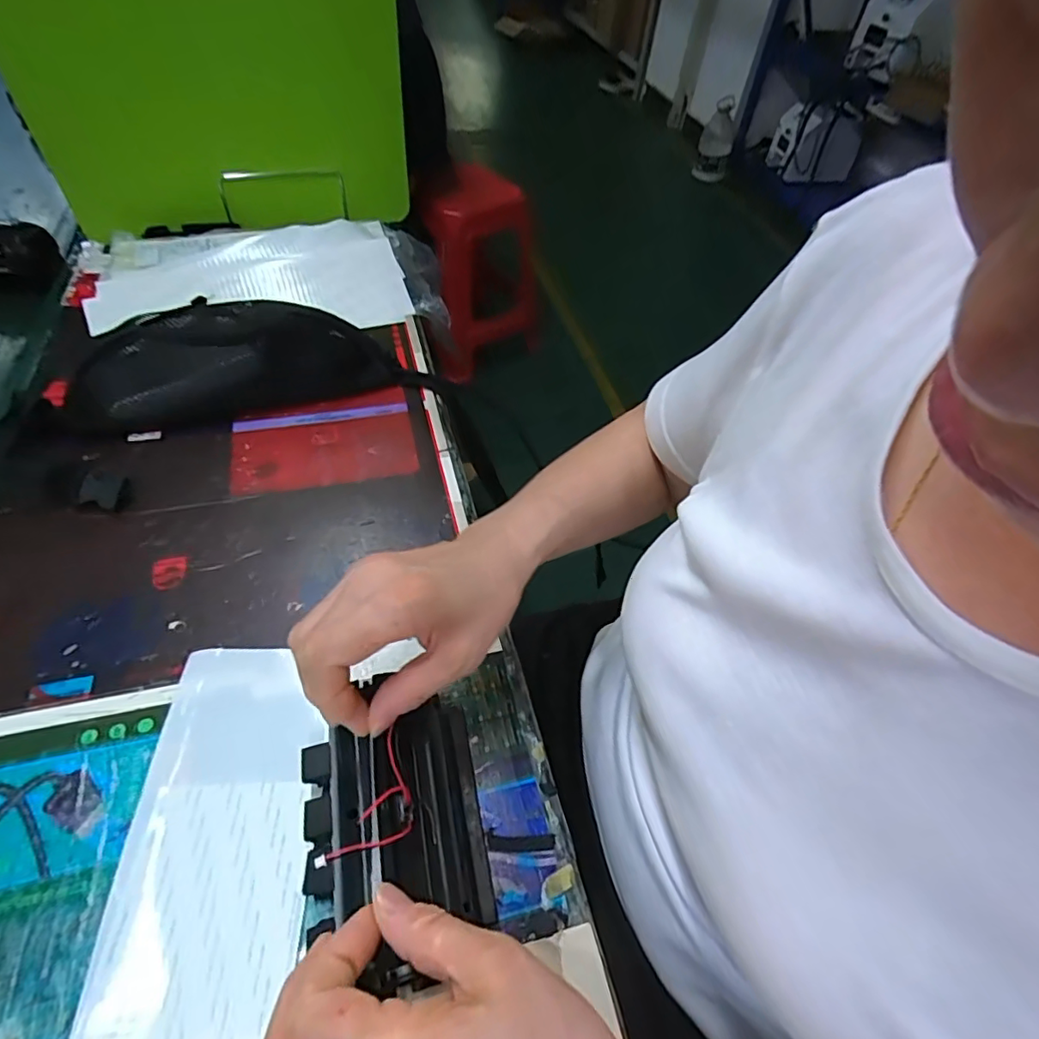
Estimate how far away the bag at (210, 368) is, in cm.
54.8
